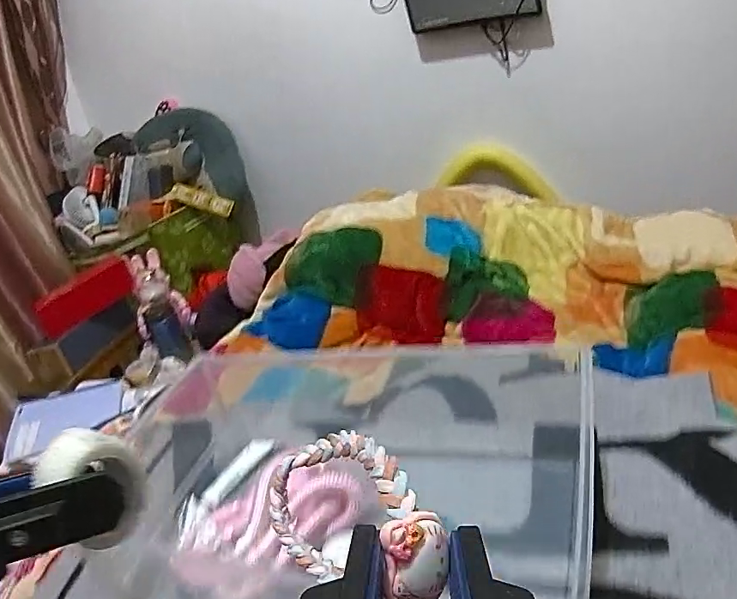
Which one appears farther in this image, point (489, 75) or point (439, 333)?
point (489, 75)

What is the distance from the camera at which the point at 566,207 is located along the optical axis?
85.5cm

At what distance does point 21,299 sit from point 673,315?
190.9cm

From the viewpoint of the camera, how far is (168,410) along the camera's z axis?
0.316 m

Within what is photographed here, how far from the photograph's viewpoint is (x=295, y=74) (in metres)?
1.724

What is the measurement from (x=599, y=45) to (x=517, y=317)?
1.124 metres

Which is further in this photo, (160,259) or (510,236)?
(160,259)

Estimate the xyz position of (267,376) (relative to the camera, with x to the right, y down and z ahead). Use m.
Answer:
(-0.066, 0.048, 0.338)

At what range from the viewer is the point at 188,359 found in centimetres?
120.7

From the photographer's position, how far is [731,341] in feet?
1.689

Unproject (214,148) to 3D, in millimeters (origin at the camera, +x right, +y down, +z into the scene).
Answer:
(-557, -568, 1828)

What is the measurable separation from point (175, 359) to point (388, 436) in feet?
2.968

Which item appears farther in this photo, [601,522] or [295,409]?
[295,409]

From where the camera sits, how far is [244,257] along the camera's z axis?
1127 mm

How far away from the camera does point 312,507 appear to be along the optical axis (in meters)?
0.265

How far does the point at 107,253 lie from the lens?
68.54 inches

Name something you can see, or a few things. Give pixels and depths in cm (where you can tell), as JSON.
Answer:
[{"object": "box", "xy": [582, 462]}, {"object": "small pink-and-white charm", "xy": [414, 559], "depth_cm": 10.3}]

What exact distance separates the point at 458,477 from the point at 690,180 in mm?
1590
